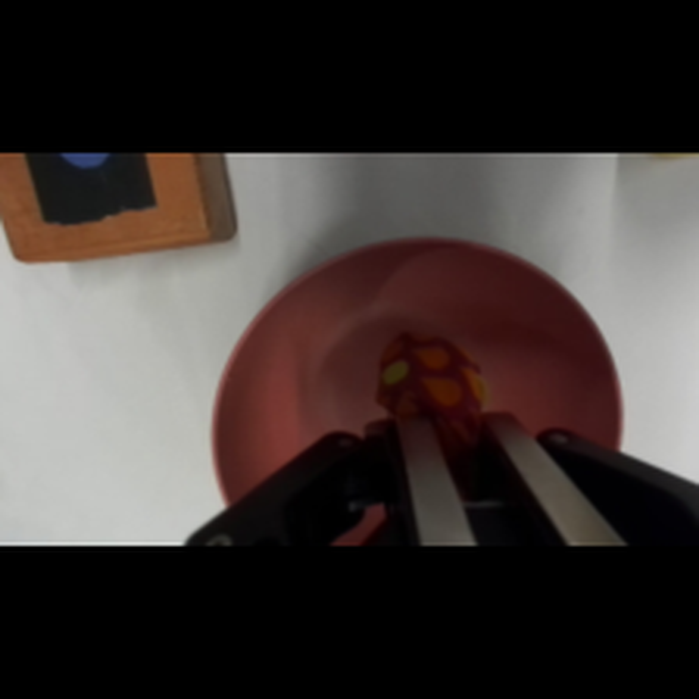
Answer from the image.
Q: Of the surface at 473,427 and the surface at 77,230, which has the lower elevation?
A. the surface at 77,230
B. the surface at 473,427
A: A. the surface at 77,230
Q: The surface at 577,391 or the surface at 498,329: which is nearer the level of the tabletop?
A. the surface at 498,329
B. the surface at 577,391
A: A. the surface at 498,329
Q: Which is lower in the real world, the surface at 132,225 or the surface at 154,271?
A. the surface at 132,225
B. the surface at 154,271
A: B. the surface at 154,271
